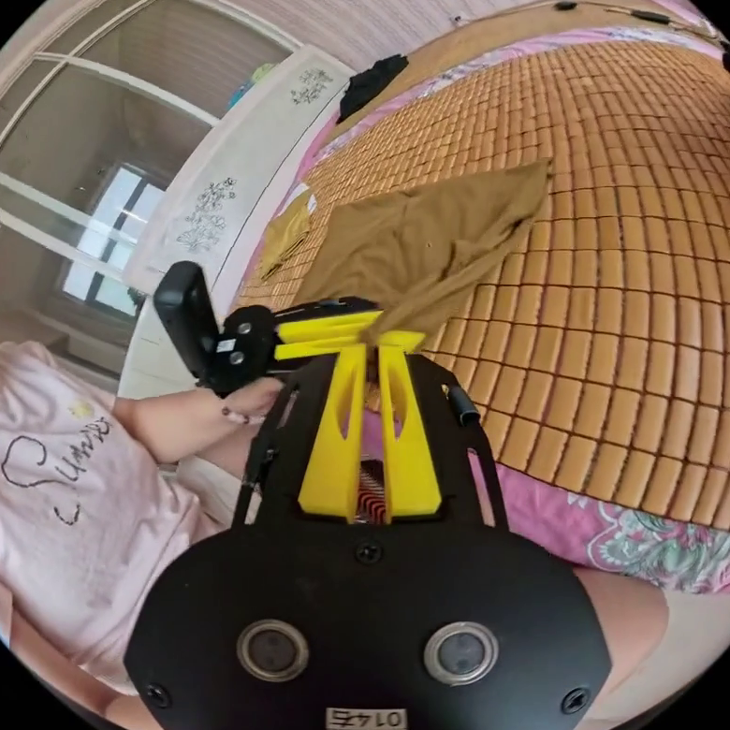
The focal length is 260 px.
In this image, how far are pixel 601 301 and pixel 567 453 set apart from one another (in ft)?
0.438

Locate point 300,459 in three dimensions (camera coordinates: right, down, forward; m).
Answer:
(-0.018, 0.027, 0.071)

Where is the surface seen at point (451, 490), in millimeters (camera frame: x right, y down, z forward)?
(22, 33, 62)

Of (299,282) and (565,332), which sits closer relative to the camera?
(565,332)

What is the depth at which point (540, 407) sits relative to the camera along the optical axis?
0.191 metres

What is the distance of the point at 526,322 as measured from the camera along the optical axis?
21.9 cm

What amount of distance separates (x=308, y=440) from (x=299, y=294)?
552mm

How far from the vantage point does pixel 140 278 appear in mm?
967

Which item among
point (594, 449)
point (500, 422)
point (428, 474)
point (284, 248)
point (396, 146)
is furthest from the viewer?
point (284, 248)

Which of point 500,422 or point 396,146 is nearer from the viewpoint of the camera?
point 500,422

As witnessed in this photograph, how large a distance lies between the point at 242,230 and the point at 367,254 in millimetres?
1091

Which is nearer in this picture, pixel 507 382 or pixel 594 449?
pixel 594 449

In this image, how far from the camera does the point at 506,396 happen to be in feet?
0.708

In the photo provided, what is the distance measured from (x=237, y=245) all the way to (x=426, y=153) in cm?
109.7

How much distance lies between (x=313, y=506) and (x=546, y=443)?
0.202 metres

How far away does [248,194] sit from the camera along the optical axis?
1125mm

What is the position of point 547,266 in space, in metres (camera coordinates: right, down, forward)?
(0.184, -0.096, 0.212)

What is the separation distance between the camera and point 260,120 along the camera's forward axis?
40.31 inches

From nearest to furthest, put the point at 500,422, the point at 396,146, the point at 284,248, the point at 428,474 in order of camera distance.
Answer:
the point at 428,474, the point at 500,422, the point at 396,146, the point at 284,248

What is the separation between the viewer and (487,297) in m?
0.256

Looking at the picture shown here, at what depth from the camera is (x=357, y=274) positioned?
0.433 meters

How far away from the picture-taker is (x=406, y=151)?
47.8 cm

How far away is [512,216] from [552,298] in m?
0.110
